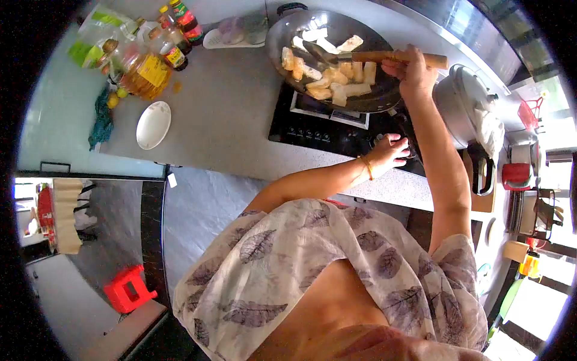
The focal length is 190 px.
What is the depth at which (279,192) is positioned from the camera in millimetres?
338

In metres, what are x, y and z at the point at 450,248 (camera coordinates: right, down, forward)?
(0.215, 0.079, 0.193)

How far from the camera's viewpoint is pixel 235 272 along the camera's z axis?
0.172 metres

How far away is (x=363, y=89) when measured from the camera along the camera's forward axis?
444 mm

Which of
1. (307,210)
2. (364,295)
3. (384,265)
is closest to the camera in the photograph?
(364,295)

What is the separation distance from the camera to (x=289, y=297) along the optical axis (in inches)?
6.09

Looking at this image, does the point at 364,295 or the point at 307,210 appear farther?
the point at 307,210

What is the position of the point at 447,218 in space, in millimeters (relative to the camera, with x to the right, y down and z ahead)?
(237, 40, 230)

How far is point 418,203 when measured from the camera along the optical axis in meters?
0.549

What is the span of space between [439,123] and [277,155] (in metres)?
0.409

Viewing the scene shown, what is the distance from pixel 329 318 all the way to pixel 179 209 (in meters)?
1.504

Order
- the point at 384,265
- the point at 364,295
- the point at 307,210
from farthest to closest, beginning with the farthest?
the point at 307,210
the point at 384,265
the point at 364,295

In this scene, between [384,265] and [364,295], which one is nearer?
[364,295]

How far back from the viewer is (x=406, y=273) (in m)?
0.175

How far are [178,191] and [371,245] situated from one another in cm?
150.2

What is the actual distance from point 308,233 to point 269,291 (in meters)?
0.089

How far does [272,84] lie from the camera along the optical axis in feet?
1.675

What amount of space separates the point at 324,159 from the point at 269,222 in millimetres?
325

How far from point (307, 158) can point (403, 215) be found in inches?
47.98

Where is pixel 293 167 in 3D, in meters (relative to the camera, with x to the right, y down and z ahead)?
(-0.021, -0.070, 0.507)

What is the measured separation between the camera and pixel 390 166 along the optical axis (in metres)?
0.395

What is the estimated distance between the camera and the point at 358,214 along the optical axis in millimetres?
292
